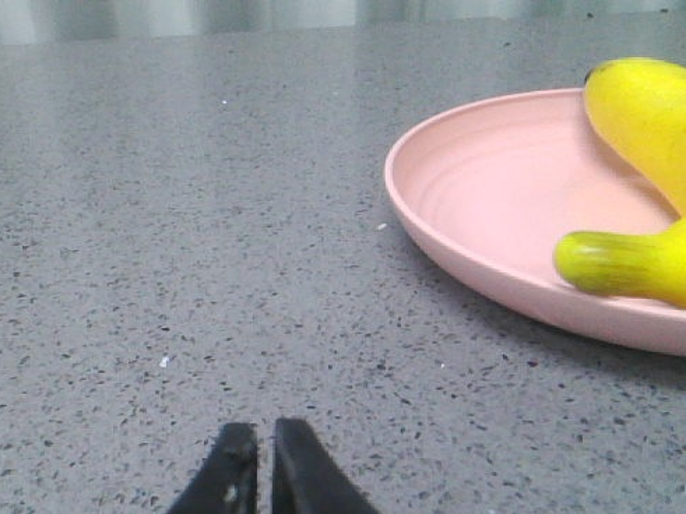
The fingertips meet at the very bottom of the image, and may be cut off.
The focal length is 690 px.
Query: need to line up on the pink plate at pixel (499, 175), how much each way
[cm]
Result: 11.2 to the right; 1.7 up
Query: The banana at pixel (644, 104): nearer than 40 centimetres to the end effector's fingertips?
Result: Yes.
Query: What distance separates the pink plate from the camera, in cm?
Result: 31.7
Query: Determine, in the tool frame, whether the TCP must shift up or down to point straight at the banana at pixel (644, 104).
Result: up
